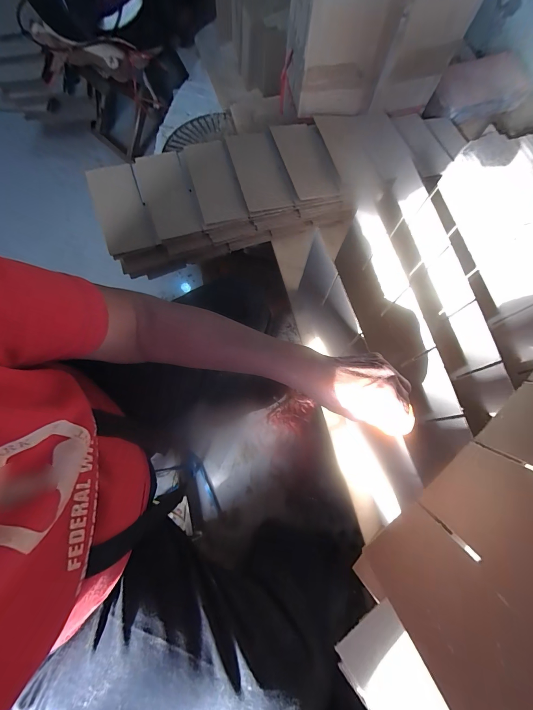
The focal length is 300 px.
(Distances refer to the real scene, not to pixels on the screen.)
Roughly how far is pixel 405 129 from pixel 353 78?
14.1 cm

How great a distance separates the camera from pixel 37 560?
226 millimetres

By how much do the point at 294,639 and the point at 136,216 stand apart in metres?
0.660

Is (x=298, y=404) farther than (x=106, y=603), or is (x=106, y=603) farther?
(x=298, y=404)

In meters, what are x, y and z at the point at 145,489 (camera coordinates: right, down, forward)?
(-0.143, 0.160, 0.365)

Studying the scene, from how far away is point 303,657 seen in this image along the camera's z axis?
0.330 metres

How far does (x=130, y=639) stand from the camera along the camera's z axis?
32.3cm

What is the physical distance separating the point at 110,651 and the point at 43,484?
0.745 feet

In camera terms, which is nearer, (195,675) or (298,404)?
(195,675)

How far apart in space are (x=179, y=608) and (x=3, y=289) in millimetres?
365

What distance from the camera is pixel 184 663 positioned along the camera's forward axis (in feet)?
1.020

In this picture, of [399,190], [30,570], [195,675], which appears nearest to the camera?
[30,570]

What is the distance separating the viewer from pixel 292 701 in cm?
29.2

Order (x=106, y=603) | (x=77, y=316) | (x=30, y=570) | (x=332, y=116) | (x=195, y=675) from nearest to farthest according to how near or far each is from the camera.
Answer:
(x=30, y=570) → (x=77, y=316) → (x=195, y=675) → (x=106, y=603) → (x=332, y=116)

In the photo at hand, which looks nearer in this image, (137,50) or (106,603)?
(106,603)

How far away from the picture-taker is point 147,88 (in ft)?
2.964

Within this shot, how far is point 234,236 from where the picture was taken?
55.2 cm

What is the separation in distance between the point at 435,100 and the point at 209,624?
99.8 centimetres

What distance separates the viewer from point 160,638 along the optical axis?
0.324 m

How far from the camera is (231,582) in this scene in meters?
0.385

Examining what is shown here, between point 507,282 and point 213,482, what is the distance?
0.755 metres

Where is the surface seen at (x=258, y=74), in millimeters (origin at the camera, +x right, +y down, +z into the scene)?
(-20, -743, 794)

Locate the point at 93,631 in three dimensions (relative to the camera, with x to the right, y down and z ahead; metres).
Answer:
(-0.183, 0.294, 0.330)
